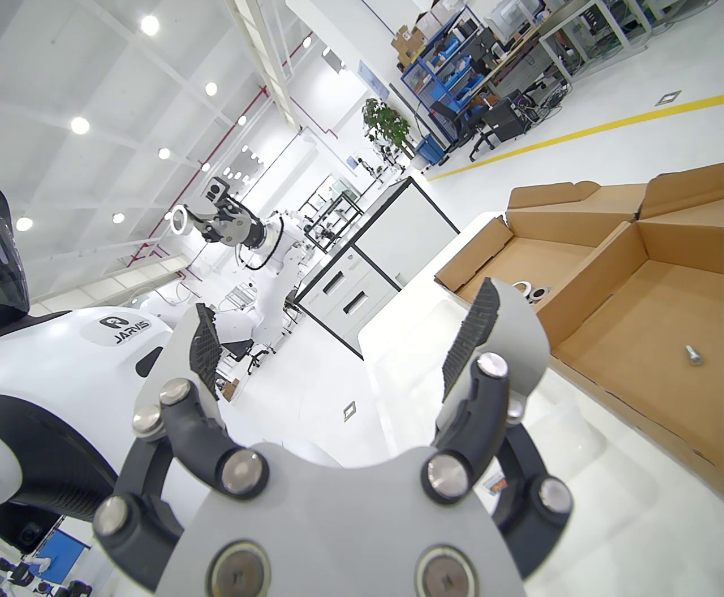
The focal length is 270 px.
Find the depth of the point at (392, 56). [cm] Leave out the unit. 368.2
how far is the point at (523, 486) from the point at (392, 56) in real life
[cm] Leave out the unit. 497.7
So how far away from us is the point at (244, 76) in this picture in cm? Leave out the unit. 461.2
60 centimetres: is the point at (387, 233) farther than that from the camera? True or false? True.
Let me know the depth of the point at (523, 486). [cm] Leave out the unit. 6.4
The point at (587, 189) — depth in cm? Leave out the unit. 63.6
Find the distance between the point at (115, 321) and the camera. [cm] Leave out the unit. 39.0
